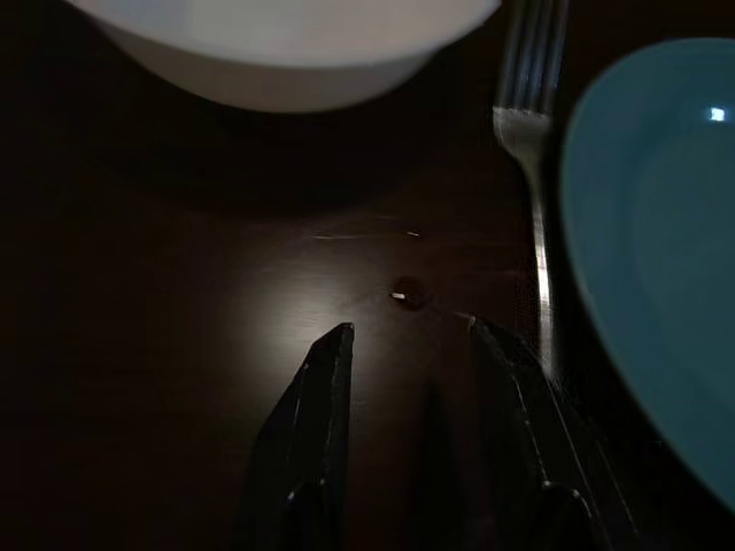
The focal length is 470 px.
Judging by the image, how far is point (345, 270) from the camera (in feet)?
0.473

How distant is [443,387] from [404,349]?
0.051ft

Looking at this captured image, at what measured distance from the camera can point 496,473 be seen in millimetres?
80

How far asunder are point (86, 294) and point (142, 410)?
3.7cm

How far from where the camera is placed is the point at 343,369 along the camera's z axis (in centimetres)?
8.7

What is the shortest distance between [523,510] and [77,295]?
0.124 m

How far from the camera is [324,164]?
157 millimetres

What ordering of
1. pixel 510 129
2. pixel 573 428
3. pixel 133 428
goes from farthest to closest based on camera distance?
1. pixel 510 129
2. pixel 133 428
3. pixel 573 428

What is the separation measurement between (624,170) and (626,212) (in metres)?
0.016

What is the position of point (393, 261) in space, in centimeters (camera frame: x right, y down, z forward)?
(0.6, -0.4, 14.8)

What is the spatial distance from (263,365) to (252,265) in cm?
3.1

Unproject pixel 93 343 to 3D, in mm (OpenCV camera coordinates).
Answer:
(-76, 19, 123)

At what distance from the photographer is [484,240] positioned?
0.156 meters

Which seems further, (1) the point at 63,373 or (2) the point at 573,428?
(1) the point at 63,373

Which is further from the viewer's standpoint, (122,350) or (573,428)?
(122,350)

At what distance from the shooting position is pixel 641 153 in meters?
0.170

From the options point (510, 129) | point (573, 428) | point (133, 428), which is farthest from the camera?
point (510, 129)

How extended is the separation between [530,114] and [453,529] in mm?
144

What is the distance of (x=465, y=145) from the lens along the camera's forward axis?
0.558 feet

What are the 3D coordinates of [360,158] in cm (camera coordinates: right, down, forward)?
(-0.5, -4.0, 16.0)

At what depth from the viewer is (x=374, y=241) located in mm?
150

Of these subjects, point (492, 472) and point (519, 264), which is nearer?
point (492, 472)

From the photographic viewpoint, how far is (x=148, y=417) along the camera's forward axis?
11.9 cm
